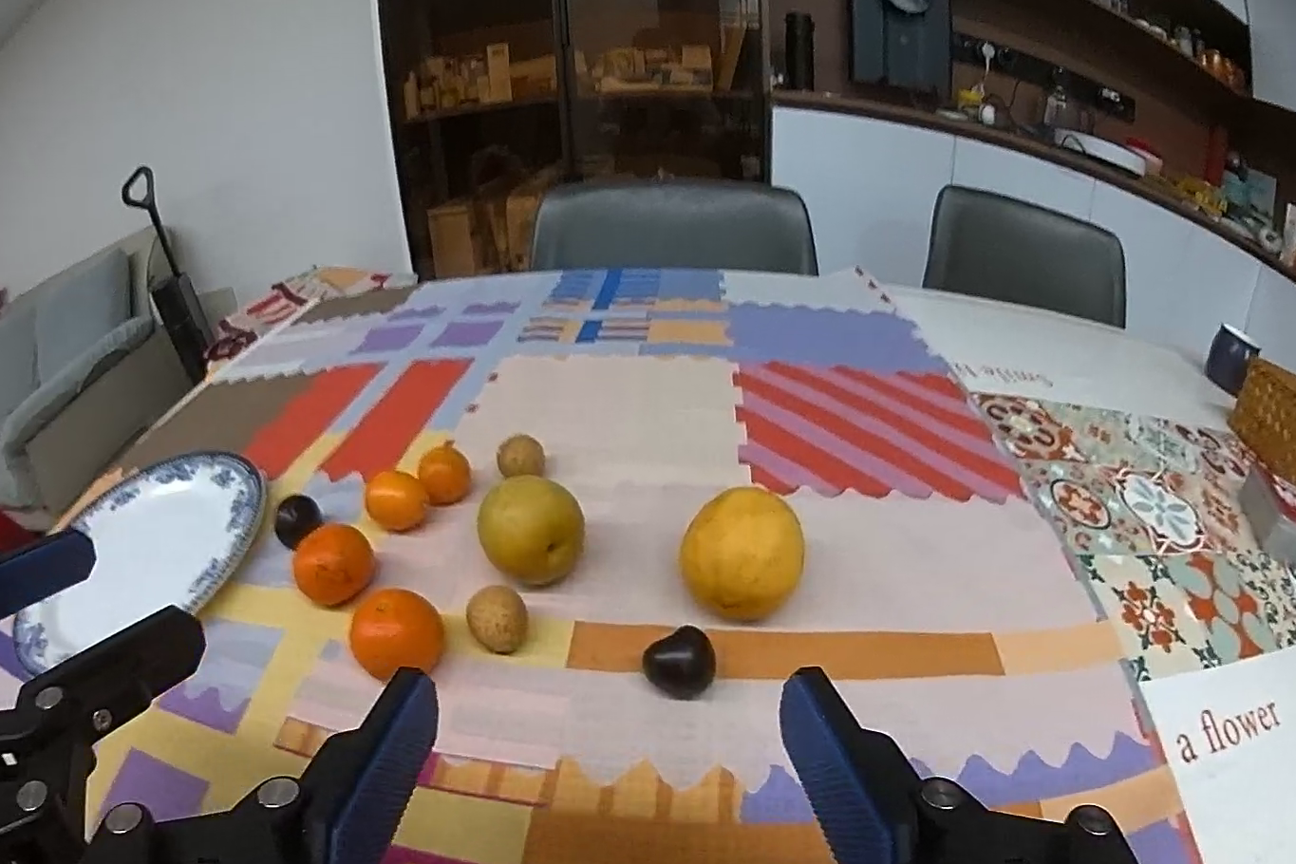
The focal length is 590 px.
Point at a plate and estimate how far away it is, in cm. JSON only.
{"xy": [175, 527], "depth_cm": 32.1}
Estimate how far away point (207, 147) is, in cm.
133.7
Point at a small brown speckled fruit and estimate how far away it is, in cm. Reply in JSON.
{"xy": [497, 613], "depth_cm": 23.6}
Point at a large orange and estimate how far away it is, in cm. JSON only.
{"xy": [397, 630], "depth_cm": 22.0}
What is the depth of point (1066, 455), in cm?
34.3
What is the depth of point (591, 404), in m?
0.412
